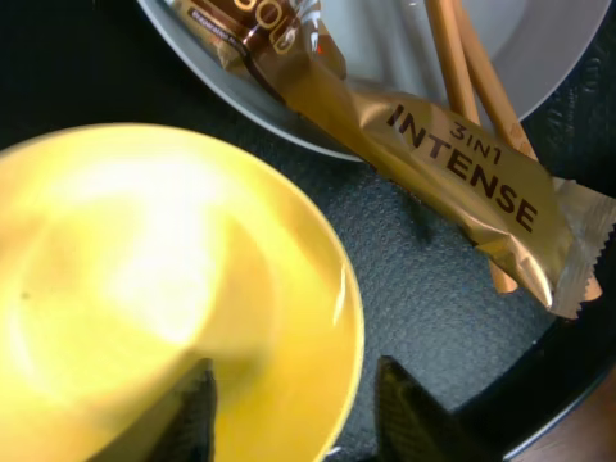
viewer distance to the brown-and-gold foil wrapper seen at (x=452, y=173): 0.118 m
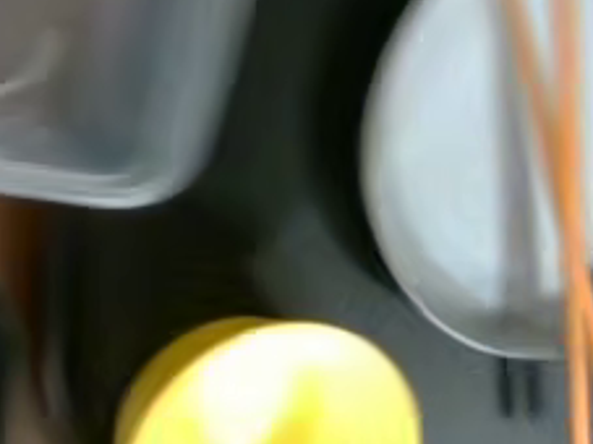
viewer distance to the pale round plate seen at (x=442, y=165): 0.382 m
